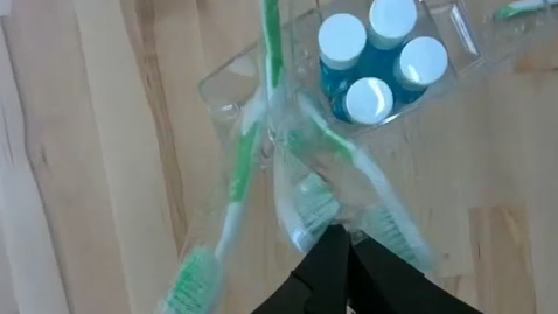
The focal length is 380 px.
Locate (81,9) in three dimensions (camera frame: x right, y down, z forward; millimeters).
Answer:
(-143, -107, 293)

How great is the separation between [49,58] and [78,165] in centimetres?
8.1

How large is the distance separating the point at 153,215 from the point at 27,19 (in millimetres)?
170

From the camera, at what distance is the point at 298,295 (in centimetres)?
6.5

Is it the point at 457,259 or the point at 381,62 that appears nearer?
the point at 381,62

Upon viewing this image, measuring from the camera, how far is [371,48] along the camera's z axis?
186mm

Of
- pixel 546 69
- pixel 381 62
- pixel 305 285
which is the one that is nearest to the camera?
pixel 305 285

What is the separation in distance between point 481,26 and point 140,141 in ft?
0.856

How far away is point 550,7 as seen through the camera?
0.254 m

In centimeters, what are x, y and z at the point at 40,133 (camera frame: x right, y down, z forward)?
(-17.8, -1.7, 29.9)

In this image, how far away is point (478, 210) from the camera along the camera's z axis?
26.4 cm

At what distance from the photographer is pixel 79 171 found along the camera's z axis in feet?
0.972

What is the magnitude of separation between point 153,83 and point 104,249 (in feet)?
0.429

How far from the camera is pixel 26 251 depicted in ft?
0.992

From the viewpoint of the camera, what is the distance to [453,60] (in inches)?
10.39

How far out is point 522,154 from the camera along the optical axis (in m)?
0.259

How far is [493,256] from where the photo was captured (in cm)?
26.3

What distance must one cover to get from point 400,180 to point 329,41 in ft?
0.433

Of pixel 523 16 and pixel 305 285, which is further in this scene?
pixel 523 16

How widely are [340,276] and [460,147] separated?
227mm

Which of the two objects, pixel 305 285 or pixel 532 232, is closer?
pixel 305 285

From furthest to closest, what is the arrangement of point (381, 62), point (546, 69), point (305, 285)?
point (546, 69)
point (381, 62)
point (305, 285)

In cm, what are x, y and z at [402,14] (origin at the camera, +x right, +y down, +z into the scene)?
(5.8, -6.6, 17.5)
